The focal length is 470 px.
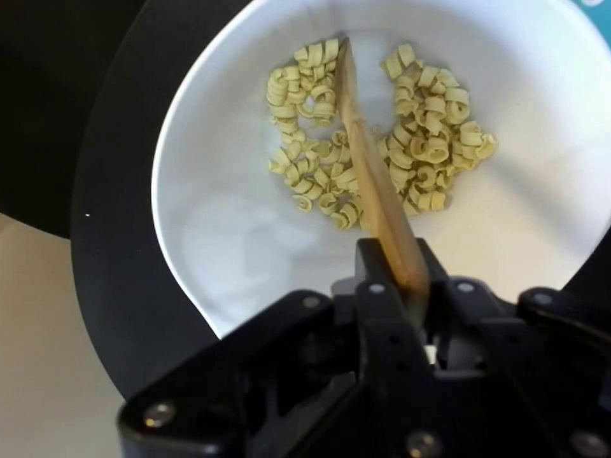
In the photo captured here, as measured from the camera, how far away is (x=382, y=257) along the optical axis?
0.154m

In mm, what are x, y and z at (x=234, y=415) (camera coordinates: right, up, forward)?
(-13, -34, 85)

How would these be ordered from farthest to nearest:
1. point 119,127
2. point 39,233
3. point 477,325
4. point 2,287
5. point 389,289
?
point 39,233
point 2,287
point 119,127
point 389,289
point 477,325

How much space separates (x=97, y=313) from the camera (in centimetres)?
55.4

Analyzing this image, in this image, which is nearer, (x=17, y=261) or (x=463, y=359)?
(x=463, y=359)

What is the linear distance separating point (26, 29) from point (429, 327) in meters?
0.719

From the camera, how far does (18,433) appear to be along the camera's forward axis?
0.831 meters

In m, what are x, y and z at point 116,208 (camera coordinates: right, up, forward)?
(-0.191, 0.021, 0.474)

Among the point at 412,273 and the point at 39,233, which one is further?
the point at 39,233

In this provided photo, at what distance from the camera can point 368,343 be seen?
97mm

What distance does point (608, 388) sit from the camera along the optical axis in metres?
0.104

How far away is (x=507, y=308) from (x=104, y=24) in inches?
26.69

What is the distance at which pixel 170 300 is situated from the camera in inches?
21.34

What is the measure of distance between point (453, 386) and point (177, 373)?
55 millimetres

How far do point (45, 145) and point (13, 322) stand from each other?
474 mm

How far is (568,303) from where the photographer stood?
0.388ft

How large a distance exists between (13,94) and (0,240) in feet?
1.988

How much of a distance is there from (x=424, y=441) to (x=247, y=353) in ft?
0.143

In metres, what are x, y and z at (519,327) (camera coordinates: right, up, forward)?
(0.047, -0.022, 0.102)

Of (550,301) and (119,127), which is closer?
(550,301)

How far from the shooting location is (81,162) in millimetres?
447

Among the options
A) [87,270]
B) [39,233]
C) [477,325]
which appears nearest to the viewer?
[477,325]

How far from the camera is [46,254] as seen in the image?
1156 millimetres
